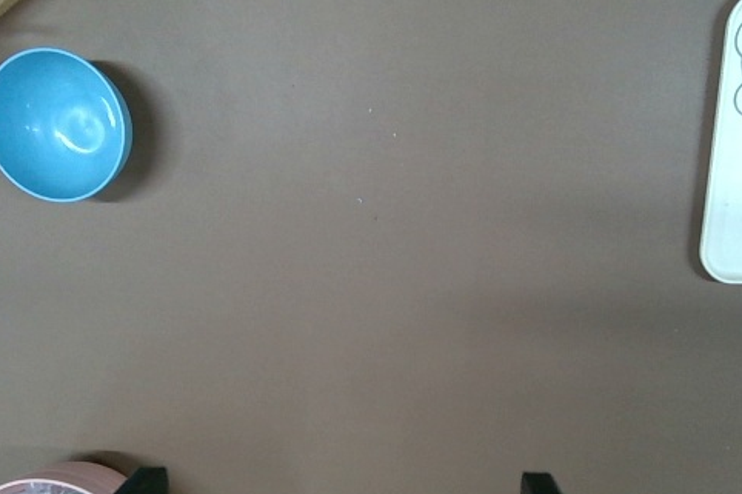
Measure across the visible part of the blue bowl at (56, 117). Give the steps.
Actual span ≈ 13.0 cm
Edge pixels: (4, 173), (102, 75)
Apparent span = √((102 − 4)² + (173 − 75)²) = 139 px
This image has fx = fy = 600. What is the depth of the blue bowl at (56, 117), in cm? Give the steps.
Depth = focal length × actual span / apparent span = 600 × 13.0 / 139 = 56.1 cm
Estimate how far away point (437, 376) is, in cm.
62.1
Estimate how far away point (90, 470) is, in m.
0.644
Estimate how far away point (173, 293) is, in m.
0.617
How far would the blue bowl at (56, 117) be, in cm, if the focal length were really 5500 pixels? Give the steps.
Depth = focal length × actual span / apparent span = 5500 × 13.0 / 139 = 514.4 cm
